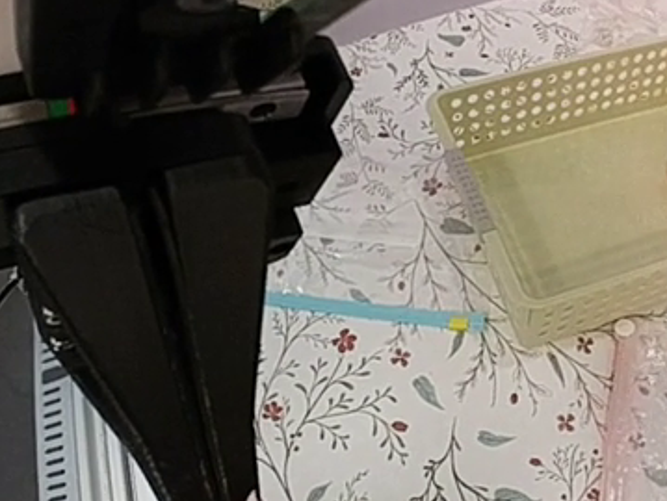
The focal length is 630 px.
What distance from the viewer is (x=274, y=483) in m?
0.431

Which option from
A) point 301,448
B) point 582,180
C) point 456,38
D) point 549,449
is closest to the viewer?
point 549,449

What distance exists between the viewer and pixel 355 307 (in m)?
0.502

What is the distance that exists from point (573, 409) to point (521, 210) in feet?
0.573

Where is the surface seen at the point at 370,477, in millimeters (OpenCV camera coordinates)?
(28, 157, 422)

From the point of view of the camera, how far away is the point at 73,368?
0.134 meters

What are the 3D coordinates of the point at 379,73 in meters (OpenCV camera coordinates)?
(0.051, -0.187, 0.654)

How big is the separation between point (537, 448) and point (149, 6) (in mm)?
425

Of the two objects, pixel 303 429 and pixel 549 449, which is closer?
pixel 549 449

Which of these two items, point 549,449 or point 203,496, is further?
point 549,449

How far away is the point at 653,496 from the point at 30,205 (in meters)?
0.425

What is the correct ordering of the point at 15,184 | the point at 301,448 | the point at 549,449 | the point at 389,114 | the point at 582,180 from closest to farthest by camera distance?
the point at 15,184, the point at 549,449, the point at 301,448, the point at 582,180, the point at 389,114

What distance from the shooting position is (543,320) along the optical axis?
408 mm

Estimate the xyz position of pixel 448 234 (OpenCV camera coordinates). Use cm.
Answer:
(9.6, -1.3, 52.4)

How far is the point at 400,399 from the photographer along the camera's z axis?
45.2cm

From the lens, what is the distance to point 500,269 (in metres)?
0.420

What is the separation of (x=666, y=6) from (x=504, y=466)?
0.502 meters

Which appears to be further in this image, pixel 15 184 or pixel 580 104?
pixel 580 104

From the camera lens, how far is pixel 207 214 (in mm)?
106

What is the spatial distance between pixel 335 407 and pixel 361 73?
36.5cm

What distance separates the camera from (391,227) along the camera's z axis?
0.539 metres

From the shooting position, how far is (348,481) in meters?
0.423

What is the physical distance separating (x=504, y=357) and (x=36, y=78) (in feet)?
1.417
